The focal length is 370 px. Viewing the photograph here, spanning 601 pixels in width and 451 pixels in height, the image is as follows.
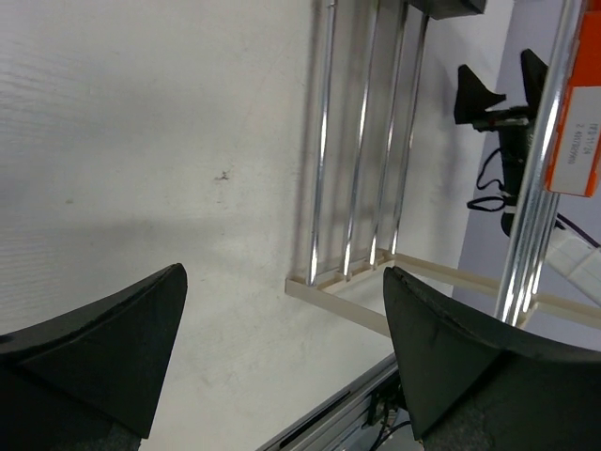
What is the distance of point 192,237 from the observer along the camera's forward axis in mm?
271

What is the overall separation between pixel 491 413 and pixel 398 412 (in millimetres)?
724

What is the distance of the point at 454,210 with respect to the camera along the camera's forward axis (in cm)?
73.7

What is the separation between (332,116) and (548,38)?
2.311 feet

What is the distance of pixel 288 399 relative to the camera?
0.42m

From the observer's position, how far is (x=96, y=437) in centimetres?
8.4

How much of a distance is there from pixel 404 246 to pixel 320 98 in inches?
12.94

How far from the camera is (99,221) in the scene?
0.22m

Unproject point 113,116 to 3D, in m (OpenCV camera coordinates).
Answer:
(-0.106, -0.065, 0.210)

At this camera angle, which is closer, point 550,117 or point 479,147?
point 550,117

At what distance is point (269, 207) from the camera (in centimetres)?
32.7

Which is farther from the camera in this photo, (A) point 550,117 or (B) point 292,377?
(B) point 292,377

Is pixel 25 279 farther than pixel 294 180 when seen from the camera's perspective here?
No

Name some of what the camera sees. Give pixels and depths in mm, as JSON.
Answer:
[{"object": "orange box", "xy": [577, 122], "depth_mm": 212}]

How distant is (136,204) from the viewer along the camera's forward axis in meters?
0.23

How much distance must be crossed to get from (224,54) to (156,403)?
0.745ft

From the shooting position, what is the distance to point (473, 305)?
89.7cm

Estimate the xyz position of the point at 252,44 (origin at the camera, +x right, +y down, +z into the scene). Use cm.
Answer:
(-3.5, -13.8, 27.4)
